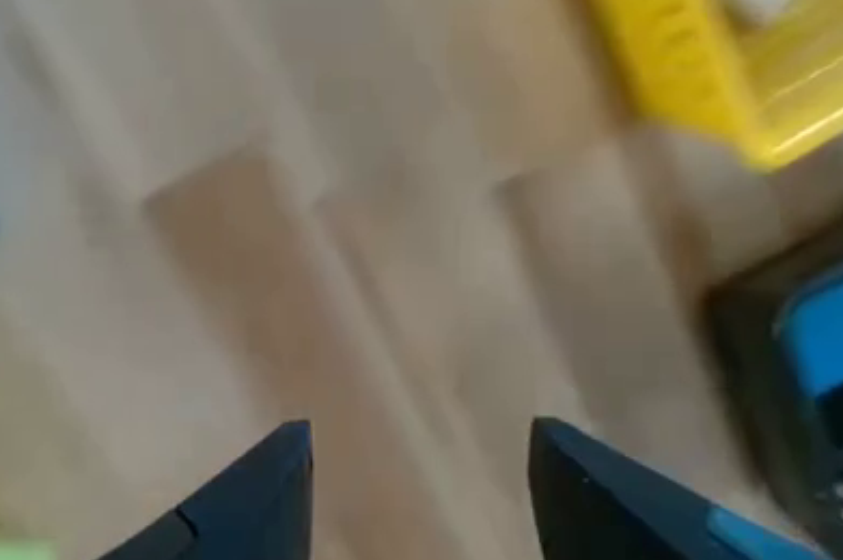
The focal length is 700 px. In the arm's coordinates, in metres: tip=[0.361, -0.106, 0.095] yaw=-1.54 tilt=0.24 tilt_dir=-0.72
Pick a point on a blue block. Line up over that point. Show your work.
Blue block: at (839, 339)
Spot straight below the gripper: (335, 327)
Error right in the image ≈ 0.181 m
Error up in the image ≈ -0.010 m
Image right, in the arm's axes = (cos(yaw), sin(yaw)) = (cos(-1.54), sin(-1.54)) = (0.031, -1.000)
Image up, in the arm's axes = (-sin(yaw), cos(yaw)) = (1.000, 0.031)
Move = error right × image right + error up × image up = 0.181 × (0.031, -1.000) + (-0.010) × (1.000, 0.031) = (-0.004, -0.181) m
Target = tip + move = (0.361, -0.106) + (-0.004, -0.181) = (0.357, -0.287) m
Length of the move = √((-0.004)² + (-0.181)²) = 0.181 m
Lined up already (within 0.02 m)? 0.181 ≥ 0.02, so no
